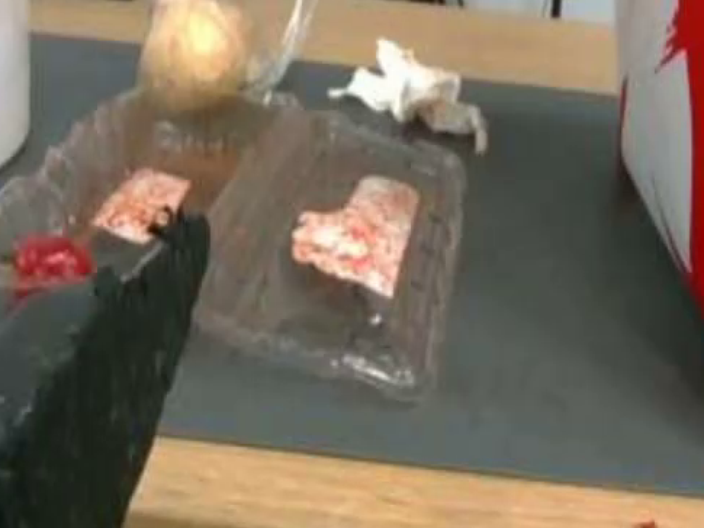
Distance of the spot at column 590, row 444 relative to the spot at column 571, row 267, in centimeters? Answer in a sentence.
The distance from the spot at column 571, row 267 to the spot at column 590, row 444 is 11.6 cm.
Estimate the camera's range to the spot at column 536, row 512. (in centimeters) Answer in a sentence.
Measured from the camera, the spot at column 536, row 512 is 26.1 cm away.
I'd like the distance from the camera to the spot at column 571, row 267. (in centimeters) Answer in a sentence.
The distance between the lens and the spot at column 571, row 267 is 38.2 cm.
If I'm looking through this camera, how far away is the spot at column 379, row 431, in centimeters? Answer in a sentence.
The spot at column 379, row 431 has a depth from the camera of 29.0 cm.
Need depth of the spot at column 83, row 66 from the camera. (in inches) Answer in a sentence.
From the lens, the spot at column 83, row 66 is about 24.0 in away.
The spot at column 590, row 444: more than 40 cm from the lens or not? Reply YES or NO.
NO
